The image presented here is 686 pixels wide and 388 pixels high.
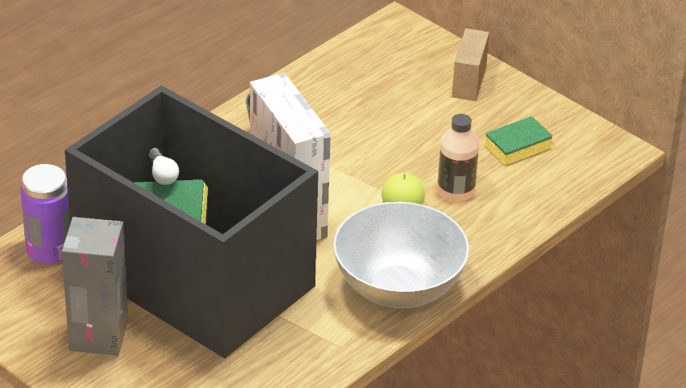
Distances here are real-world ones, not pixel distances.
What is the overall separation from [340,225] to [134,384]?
391mm

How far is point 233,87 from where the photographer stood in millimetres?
5055

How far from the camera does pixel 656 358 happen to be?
14.451 ft

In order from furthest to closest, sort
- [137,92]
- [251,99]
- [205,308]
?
1. [137,92]
2. [251,99]
3. [205,308]

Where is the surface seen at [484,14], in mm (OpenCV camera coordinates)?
(235, -297, 3599)

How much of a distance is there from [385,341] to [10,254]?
58.1cm

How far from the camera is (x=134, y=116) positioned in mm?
3146

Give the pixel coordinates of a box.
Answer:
(95, 285)

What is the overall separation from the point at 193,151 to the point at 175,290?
9.48 inches

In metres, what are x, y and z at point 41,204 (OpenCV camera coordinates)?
(-0.434, 0.015, 3.126)

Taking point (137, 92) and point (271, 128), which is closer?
point (271, 128)

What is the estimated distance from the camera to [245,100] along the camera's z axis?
3522 millimetres

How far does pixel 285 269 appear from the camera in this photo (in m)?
3.09

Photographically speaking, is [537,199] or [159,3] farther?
[159,3]

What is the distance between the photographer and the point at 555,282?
379.7 centimetres

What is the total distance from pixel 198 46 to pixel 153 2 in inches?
8.47

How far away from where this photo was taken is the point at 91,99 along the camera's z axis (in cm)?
500.5

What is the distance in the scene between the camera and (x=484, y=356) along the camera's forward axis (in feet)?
13.27
